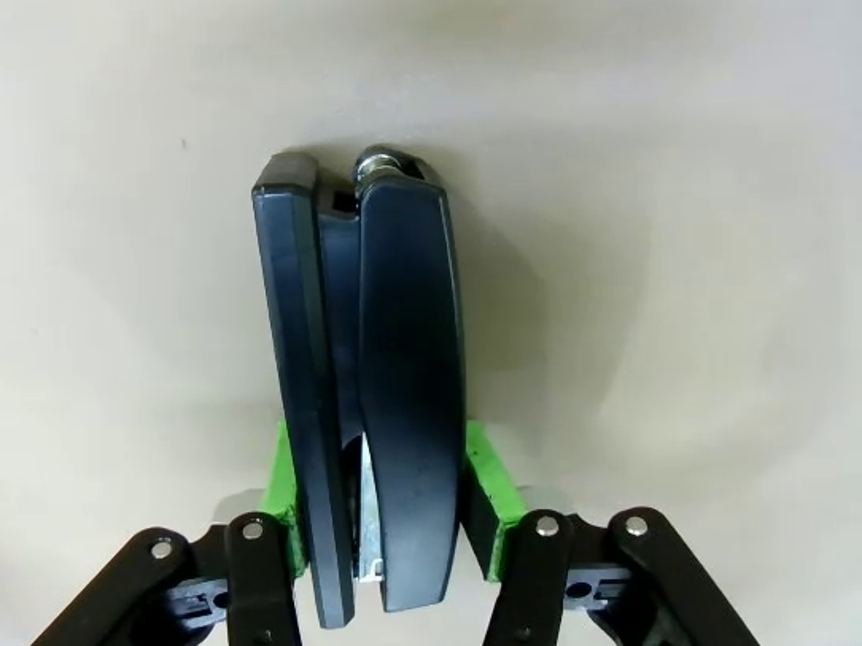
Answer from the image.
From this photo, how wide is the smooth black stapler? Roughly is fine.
Something like 3 centimetres.

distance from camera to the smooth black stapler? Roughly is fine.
Somewhere near 10 centimetres.

